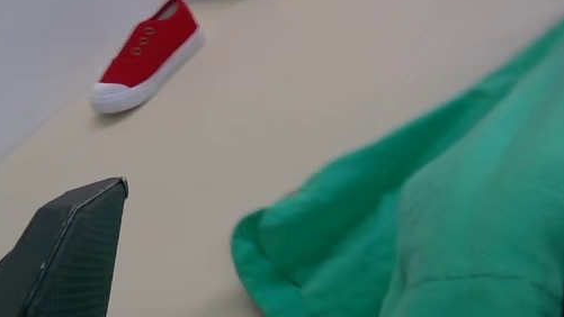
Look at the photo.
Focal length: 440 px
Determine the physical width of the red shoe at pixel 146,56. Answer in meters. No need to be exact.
Somewhere near 0.07 m.

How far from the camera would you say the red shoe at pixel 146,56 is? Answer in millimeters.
The red shoe at pixel 146,56 sits about 498 mm away.

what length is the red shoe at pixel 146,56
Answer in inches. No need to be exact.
Roughly 6 in.

